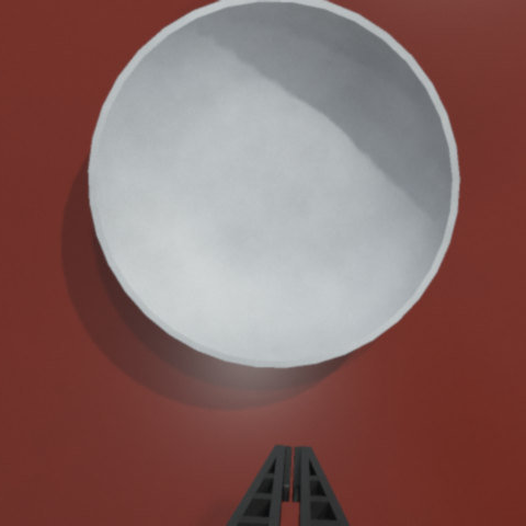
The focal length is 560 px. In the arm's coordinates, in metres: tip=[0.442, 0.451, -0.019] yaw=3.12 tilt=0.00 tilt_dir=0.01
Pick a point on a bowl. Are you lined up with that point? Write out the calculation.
Bowl: at (274, 181)
Going straight down, the gripper lands at: (298, 360)
Gap right in the picture ≈ -0.016 m
Gap up in the picture ≈ 0.077 m
Picture right, in the arm's axes = (cos(yaw), sin(yaw)) = (cos(3.12), sin(3.12)) = (-1.000, 0.022)
Picture up, in the arm's axes = (-sin(yaw), cos(yaw)) = (-0.022, -1.000)
Move = gap right × picture right + gap up × picture up = -0.016 × (-1.000, 0.022) + 0.077 × (-0.022, -1.000) = (0.014, -0.077) m
New position = tip + move = (0.442, 0.451) + (0.014, -0.077) = (0.456, 0.374) m
Distance to move = √(0.014² + (-0.077)²) = 0.078 m
Lined up (within 0.02 m)? 0.078 ≥ 0.02, so no
